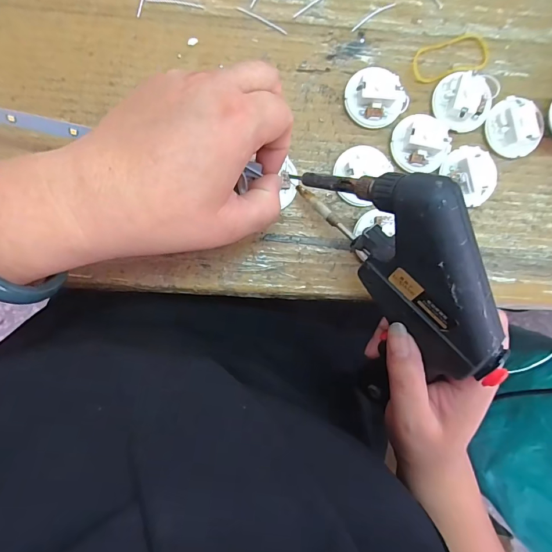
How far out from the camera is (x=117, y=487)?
0.412 feet

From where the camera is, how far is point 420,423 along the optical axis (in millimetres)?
219

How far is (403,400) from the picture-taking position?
218mm

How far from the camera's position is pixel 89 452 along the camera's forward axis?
131 mm

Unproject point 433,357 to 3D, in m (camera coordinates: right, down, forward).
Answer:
(0.088, 0.046, 0.212)

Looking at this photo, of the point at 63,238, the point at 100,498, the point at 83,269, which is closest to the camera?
the point at 100,498

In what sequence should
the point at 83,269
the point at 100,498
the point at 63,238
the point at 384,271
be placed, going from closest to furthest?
the point at 100,498, the point at 63,238, the point at 384,271, the point at 83,269

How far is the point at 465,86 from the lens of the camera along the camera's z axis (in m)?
0.24

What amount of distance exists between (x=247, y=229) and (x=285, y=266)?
0.06 meters

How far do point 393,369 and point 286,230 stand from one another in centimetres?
10.9

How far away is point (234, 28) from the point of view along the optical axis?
249mm

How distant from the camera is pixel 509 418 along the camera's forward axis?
0.62 metres

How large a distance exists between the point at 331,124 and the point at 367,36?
6.3 centimetres

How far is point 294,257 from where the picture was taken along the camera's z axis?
25.3cm

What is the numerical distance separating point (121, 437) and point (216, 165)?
11.4cm

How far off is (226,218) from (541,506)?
2.116 feet

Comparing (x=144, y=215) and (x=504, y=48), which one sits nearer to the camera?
(x=144, y=215)

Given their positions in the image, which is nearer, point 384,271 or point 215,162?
point 215,162

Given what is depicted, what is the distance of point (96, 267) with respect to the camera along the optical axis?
24.7 centimetres

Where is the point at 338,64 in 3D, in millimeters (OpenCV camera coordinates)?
(42, -141, 253)

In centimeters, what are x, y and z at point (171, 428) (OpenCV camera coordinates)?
(-4.1, 5.9, 14.7)

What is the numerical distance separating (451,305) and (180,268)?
16.2 cm

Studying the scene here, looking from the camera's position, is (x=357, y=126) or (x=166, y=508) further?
(x=357, y=126)
